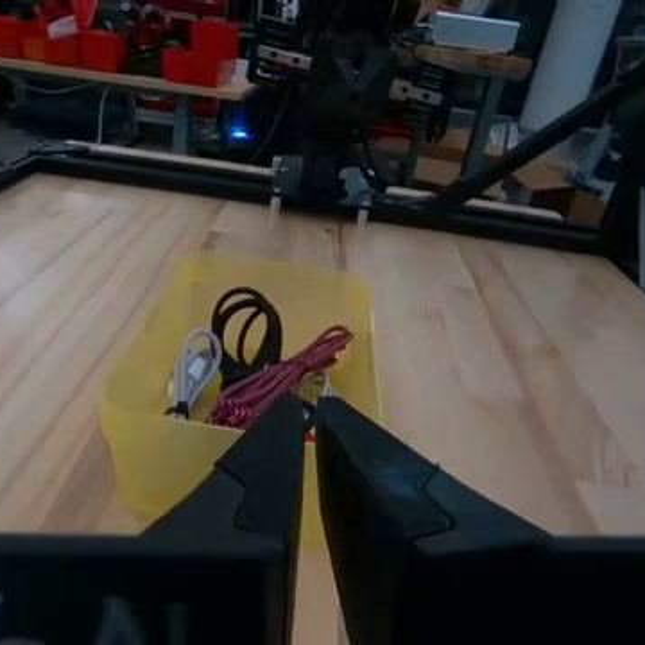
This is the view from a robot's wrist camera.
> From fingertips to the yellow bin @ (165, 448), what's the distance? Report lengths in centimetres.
15.7 cm
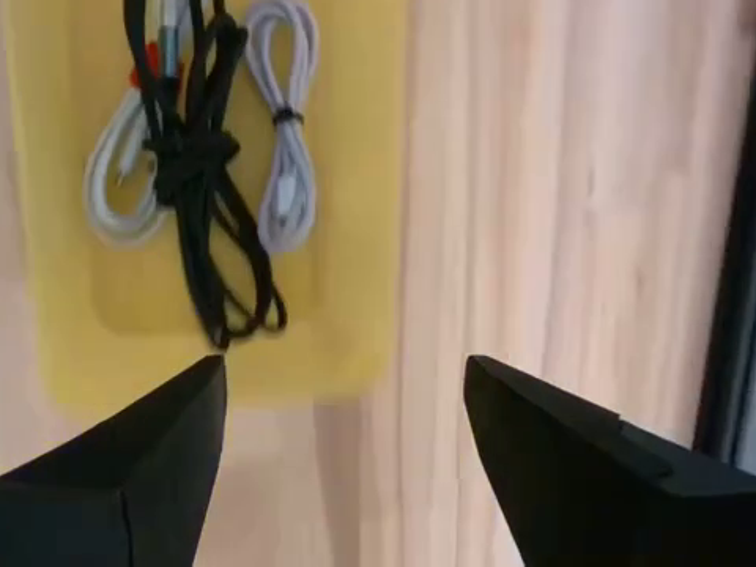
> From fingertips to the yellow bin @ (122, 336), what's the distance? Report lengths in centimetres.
16.3 cm
